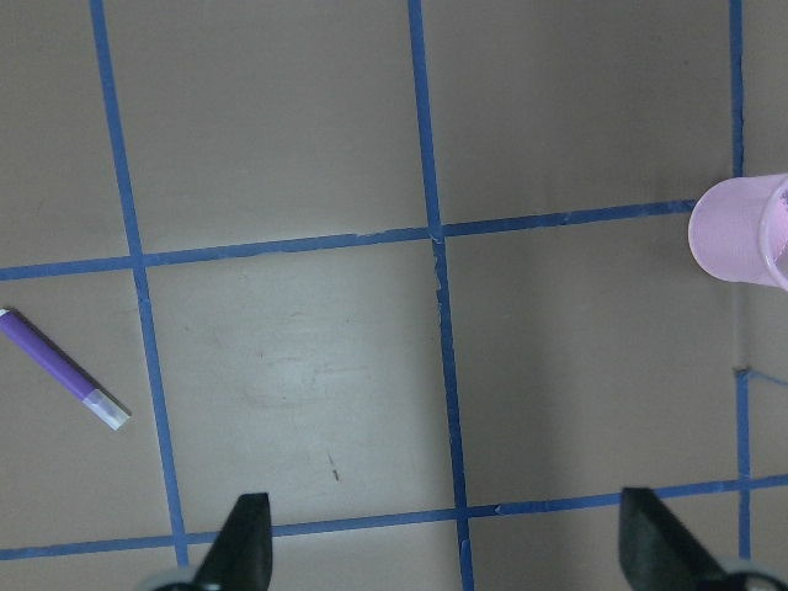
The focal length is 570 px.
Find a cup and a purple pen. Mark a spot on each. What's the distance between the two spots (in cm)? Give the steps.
Cup: pixel (741, 229), depth ≈ 38.3 cm
Purple pen: pixel (63, 368), depth ≈ 46.0 cm
Offset across the image ≈ 51.1 cm
Depth offset = 46.0 − 38.3 = 7.7 cm
Total distance = √(offset across the image² + depth offset²) = √(51.1² + 7.7²) = 51.7 cm
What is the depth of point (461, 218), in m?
0.454
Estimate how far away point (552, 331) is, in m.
0.466
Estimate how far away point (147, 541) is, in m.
0.489
